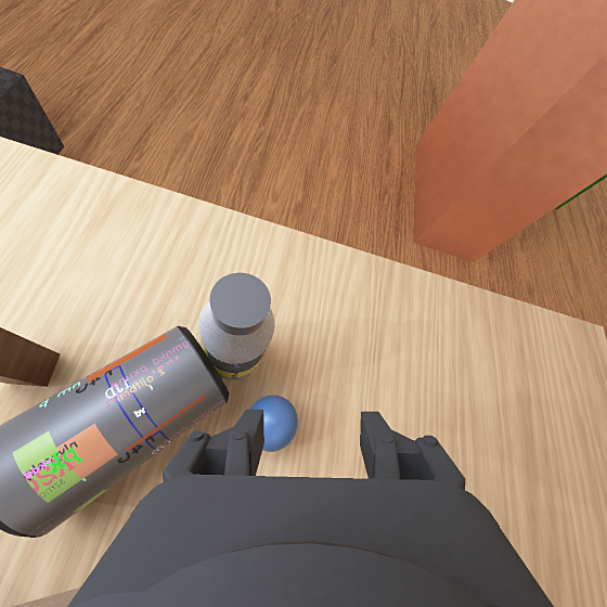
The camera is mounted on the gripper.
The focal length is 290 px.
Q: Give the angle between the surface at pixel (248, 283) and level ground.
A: 0 deg
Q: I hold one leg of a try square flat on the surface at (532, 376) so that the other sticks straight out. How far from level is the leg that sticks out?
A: 90 deg
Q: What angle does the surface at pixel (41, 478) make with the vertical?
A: 70 deg
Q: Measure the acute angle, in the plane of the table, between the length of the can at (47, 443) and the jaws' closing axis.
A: 39 deg
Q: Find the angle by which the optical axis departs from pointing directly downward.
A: 27 deg
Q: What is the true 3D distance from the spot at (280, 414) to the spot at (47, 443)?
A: 129 mm
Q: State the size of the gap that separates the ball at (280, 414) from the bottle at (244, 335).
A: 22 mm
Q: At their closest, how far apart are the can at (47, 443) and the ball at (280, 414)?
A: 18 mm
